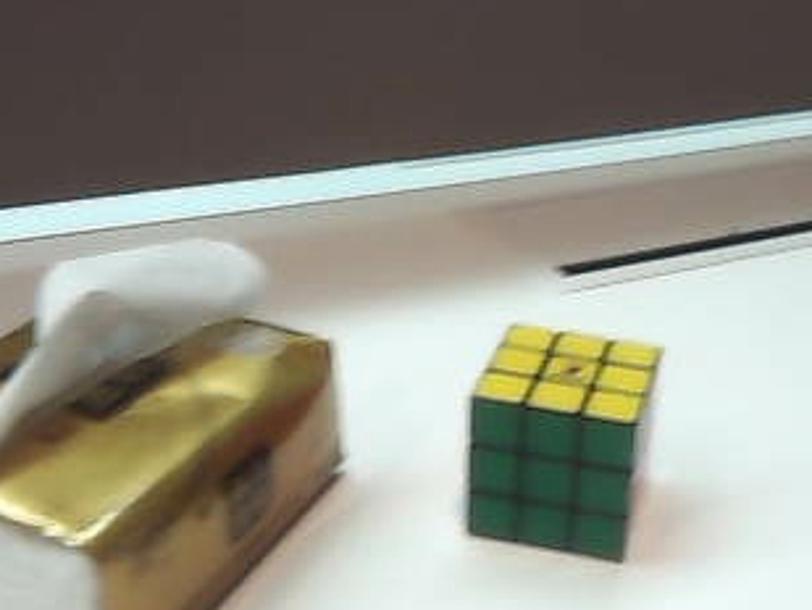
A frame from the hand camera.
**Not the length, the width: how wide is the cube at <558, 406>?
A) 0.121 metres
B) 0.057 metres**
B

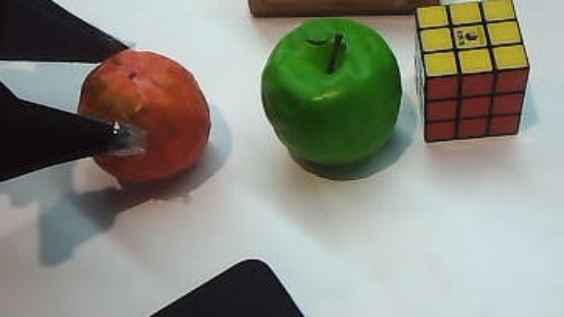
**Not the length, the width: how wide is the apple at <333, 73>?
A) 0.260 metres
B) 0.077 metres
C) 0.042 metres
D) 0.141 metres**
B

